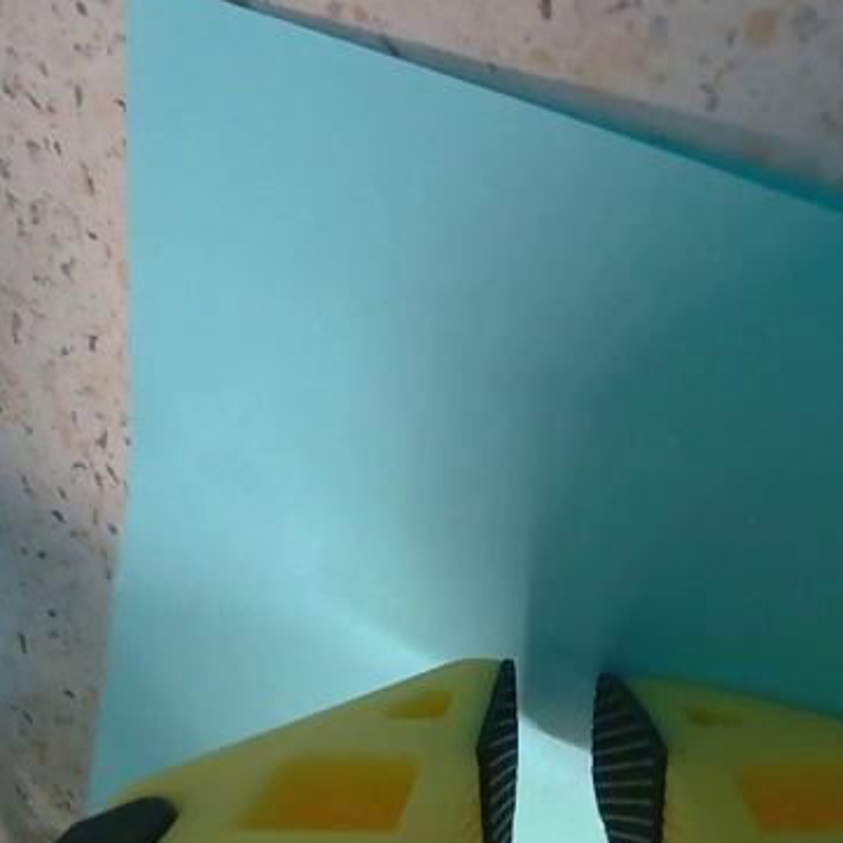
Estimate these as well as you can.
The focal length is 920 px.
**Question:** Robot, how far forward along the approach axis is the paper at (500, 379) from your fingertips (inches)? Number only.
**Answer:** 0.3

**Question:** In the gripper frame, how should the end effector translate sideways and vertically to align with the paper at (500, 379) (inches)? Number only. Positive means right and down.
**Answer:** (-0.3, -1.3)

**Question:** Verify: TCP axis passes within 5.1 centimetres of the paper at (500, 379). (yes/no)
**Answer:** Yes.

